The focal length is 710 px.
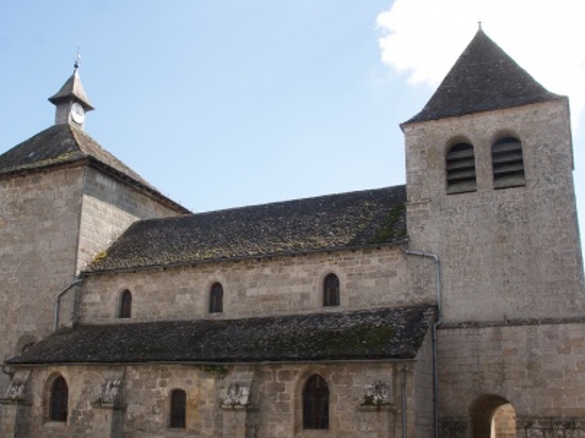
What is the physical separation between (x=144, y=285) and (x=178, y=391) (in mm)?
4975

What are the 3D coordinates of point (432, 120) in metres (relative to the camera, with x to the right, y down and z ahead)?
(4.17, -2.95, 21.64)

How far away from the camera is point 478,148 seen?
21.0m

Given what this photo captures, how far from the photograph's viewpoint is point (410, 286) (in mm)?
20166

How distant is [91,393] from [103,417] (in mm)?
1137

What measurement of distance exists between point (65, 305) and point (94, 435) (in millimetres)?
5957

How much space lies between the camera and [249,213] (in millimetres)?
25601

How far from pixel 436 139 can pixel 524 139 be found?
2453 mm

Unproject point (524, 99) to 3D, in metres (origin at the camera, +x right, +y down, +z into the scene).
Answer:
(6.59, -3.42, 20.77)

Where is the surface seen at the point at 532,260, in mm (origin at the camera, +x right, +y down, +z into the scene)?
(6346, 1121, 19352)

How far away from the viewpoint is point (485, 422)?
67.3 feet

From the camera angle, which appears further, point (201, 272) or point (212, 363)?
point (201, 272)

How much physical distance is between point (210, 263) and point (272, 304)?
8.41ft

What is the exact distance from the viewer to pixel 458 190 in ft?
68.2

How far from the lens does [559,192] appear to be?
64.7ft

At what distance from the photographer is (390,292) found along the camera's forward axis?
66.7 feet

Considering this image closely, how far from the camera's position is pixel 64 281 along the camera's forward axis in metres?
24.6

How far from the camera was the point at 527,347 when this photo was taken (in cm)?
1853

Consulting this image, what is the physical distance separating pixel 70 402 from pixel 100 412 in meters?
1.59

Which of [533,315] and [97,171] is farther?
[97,171]
